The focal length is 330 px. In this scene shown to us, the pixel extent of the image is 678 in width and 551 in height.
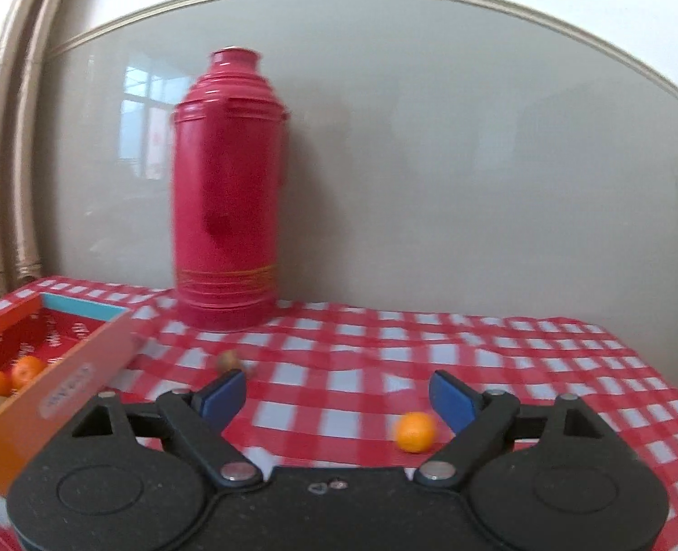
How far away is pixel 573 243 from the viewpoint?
1.592 feet

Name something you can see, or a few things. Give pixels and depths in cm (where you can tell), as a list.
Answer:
- loose orange [416, 431]: 22.8 cm
- tall red thermos [227, 195]: 35.6 cm
- small brown fruit [227, 360]
- tablecloth [529, 349]: 40.7 cm

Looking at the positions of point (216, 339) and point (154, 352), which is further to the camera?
point (216, 339)

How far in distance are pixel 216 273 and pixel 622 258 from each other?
0.70m

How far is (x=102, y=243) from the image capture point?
553mm

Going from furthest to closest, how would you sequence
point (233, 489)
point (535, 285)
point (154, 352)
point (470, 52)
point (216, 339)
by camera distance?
point (535, 285), point (470, 52), point (216, 339), point (154, 352), point (233, 489)

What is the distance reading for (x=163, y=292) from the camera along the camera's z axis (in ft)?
1.62

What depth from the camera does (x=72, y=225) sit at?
21.65 inches

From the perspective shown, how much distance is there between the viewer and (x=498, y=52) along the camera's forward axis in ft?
1.37

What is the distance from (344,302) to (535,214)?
1.155ft

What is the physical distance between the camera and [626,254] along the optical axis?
0.48 metres

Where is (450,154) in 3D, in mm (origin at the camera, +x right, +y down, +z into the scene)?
(168, -186, 473)

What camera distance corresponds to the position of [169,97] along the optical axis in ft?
1.56

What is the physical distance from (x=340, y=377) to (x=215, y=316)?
17.7 cm

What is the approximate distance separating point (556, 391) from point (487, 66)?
1.577ft

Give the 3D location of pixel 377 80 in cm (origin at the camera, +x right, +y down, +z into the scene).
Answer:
(5.8, -29.8, 45.2)

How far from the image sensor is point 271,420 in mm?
263
